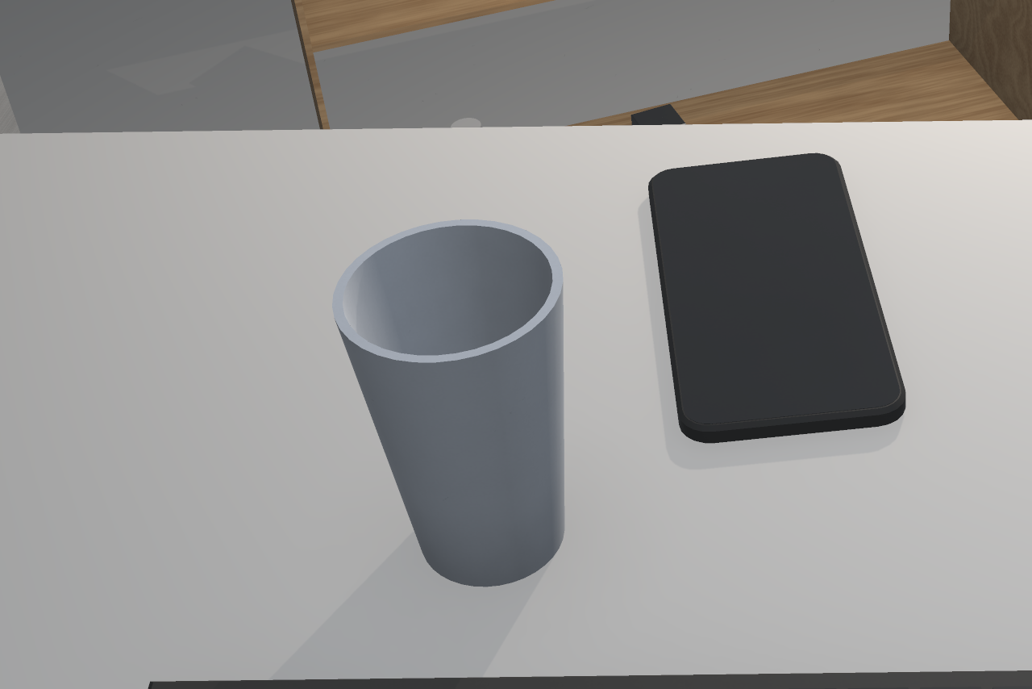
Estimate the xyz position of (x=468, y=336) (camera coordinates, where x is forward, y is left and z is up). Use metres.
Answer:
(0.542, 0.015, 0.003)

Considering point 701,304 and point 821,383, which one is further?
point 701,304

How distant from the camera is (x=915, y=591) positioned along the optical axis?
0.520m

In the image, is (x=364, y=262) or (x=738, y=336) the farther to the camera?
(x=738, y=336)

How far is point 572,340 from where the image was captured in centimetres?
63.0

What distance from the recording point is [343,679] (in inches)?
19.78

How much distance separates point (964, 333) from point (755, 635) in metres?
0.154

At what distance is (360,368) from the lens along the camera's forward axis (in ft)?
1.613

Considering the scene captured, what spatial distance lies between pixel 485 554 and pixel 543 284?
8.5 centimetres

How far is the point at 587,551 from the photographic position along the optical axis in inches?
21.60

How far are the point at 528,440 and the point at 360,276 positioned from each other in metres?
0.068

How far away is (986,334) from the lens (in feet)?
1.985

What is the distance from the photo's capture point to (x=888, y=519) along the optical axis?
0.543 metres

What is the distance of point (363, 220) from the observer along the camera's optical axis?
2.313 ft

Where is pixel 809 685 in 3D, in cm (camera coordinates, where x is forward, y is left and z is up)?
(48.0, -8.0, -9.3)

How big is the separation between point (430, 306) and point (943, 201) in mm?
234

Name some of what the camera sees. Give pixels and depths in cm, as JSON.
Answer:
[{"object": "phone", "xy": [770, 302], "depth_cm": 62.0}]

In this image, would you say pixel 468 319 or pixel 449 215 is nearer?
pixel 468 319
